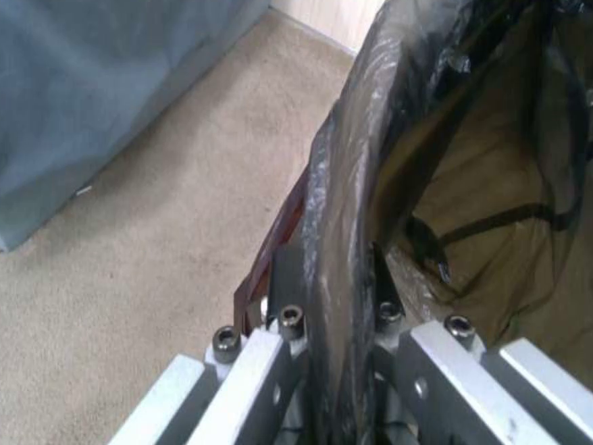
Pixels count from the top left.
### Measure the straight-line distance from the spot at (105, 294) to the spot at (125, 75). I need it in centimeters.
They're about 20.7 centimeters apart.

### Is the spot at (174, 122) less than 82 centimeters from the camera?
Yes.

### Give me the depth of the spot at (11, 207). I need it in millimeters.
Depth: 402 millimeters.

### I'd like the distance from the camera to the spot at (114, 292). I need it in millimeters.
421 millimeters.

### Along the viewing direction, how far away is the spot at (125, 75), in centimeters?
38.3 centimeters.

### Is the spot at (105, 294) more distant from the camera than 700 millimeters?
No.

